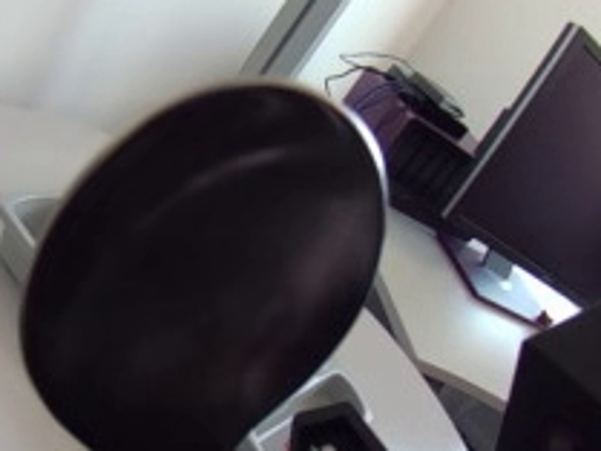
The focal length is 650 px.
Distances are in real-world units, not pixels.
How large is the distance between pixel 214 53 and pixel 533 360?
1188mm

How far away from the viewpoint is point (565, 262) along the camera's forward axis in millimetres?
1362

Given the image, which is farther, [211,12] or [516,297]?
[516,297]

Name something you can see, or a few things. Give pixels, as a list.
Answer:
- bowl [208,282]

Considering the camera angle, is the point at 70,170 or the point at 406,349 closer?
the point at 70,170

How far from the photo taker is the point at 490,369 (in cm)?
109.1

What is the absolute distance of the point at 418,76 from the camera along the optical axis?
138.7 cm

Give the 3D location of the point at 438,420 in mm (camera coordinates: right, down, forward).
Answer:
(194, 257, 844)

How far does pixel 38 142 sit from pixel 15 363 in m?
0.373

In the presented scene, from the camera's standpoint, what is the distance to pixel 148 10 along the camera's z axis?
983mm

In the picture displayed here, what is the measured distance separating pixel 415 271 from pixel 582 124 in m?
0.439

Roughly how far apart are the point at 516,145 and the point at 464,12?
1.075 m

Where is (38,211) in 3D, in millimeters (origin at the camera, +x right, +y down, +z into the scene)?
(-241, -16, 571)

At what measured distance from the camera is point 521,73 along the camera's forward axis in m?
2.014

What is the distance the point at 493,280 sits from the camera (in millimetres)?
1454

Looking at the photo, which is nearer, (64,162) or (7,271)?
(7,271)

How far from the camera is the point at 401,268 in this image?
3.874 ft

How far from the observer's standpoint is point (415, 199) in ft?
4.652
